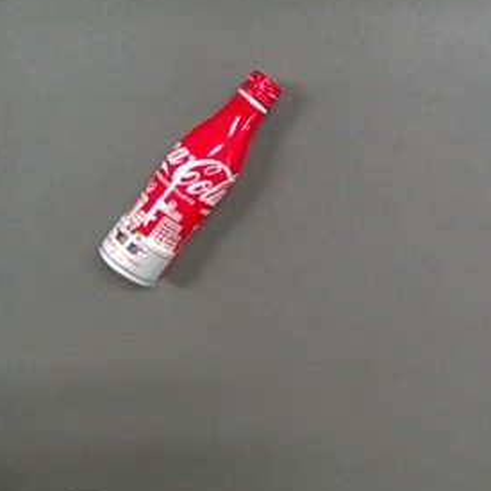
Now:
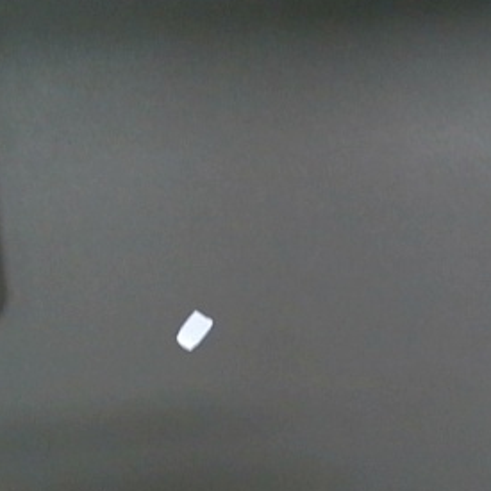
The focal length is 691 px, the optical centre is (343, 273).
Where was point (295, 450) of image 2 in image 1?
[268, 316]
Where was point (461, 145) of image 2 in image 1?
[444, 28]
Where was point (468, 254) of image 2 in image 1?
[444, 135]
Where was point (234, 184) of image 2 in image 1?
[221, 53]
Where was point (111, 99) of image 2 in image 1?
out of view
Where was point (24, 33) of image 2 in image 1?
out of view
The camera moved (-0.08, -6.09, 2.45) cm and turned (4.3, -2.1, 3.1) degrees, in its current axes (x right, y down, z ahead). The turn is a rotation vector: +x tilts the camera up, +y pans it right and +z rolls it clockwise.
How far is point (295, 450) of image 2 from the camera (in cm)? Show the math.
In image 1: (268, 316)
Lens distortion: small
With the camera's turn undone = (268, 316) rotated by (-4.3, 2.1, -3.1) degrees = (297, 371)
Parallax in y = 371 − 450 = -79 px
Pixels from centre = 371 − 273 = 98 px
Depth = (focal length × move down − pixels from centre × move ahead) / parallax = (691 × (-6.09) − 98 × 2.45) / (-79) = (-4208.19 − 240.1) / (-79) = -4448.29 / (-79) = 56.3 cm
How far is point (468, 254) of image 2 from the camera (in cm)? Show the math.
In image 1: (444, 135)
Lens distortion: small
With the camera's turn undone = (444, 135) rotated by (-4.3, 2.1, -3.1) degrees = (462, 182)
Parallax in y = 182 − 254 = -72 px
Pixels from centre = 182 − 273 = -91 px
Depth = (focal length × move down − pixels from centre × move ahead) / parallax = (691 × (-6.09) − (-91) × 2.45) / (-72) = (-4208.19 − (-222.95)) / (-72) = -3985.24 / (-72) = 55.4 cm
